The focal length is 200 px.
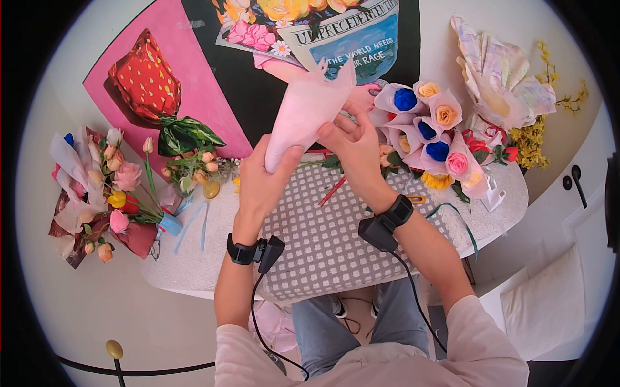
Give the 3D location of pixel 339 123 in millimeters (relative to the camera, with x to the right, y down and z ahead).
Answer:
(33, -124, 290)

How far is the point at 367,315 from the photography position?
0.951 meters

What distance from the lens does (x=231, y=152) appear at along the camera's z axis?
0.547 m

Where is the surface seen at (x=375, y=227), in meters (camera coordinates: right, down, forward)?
(0.085, 0.036, 0.284)

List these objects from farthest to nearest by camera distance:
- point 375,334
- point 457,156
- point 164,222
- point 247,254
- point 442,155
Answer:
point 375,334 > point 164,222 > point 442,155 > point 457,156 > point 247,254

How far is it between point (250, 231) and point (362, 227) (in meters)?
0.170

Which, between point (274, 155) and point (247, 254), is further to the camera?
point (247, 254)

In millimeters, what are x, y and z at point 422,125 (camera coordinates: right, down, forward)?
(244, -182, 395)

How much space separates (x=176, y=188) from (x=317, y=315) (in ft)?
2.032

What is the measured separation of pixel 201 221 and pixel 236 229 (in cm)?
27.1

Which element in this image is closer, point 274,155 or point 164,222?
point 274,155

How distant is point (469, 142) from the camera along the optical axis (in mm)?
414

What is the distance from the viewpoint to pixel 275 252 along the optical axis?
1.058 feet

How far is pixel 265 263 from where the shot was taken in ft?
1.073

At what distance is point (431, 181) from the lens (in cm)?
41.8

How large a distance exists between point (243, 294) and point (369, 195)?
267mm

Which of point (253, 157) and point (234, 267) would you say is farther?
point (234, 267)

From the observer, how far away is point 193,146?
50.5 centimetres

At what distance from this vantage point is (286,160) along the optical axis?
0.838 feet

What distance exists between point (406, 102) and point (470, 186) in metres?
0.249

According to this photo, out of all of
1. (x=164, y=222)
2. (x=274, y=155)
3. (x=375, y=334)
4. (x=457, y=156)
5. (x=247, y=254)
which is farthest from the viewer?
(x=375, y=334)

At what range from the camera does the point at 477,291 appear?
2.641 feet

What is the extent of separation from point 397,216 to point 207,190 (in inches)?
19.68
